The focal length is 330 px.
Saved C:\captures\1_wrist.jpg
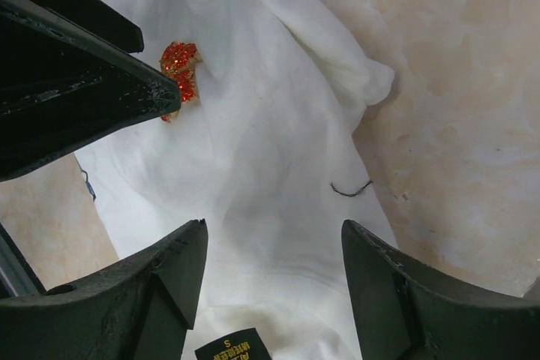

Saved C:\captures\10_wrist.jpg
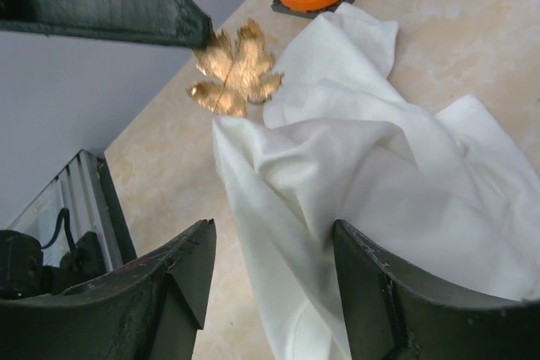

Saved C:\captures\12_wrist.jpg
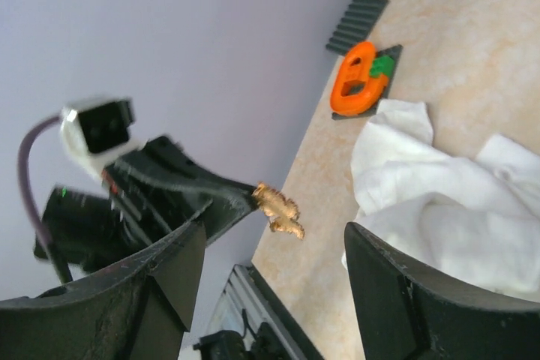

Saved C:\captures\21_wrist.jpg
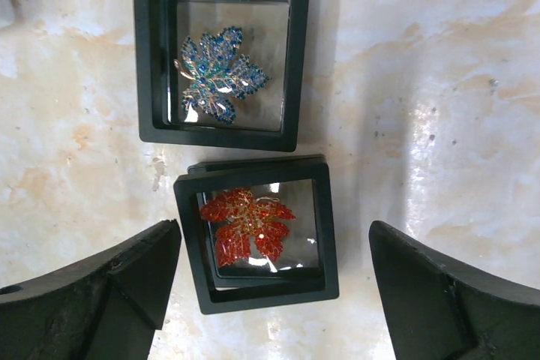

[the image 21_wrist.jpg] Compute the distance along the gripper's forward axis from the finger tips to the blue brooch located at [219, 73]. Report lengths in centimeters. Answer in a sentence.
The along-axis distance from the fingertips to the blue brooch located at [219, 73] works out to 4.8 cm.
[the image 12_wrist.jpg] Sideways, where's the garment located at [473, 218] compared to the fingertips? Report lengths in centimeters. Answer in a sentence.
In the left-right direction, the garment located at [473, 218] is displaced from the claw by 16.4 cm right.
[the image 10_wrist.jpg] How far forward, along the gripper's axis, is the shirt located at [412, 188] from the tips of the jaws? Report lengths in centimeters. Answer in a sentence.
Along the tool axis, the shirt located at [412, 188] sits beyond the tool tip by 2.7 cm.
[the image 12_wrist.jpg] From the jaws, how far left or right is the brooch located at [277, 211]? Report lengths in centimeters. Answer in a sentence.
In the left-right direction, the brooch located at [277, 211] is displaced from the claw by 0.2 cm right.
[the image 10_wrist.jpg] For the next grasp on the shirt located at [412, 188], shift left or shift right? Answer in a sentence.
Aligning the TCP with the shirt located at [412, 188] requires a shift to the right.
